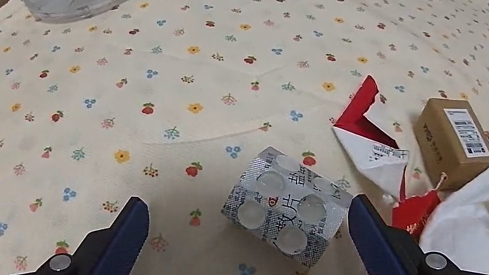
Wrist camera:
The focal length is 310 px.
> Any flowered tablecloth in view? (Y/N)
Y
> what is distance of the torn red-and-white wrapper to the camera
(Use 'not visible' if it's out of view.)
15.5 centimeters
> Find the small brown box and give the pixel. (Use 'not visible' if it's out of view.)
(453, 143)
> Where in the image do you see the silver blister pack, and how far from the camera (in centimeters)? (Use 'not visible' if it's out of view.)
(287, 207), 10.7 centimeters
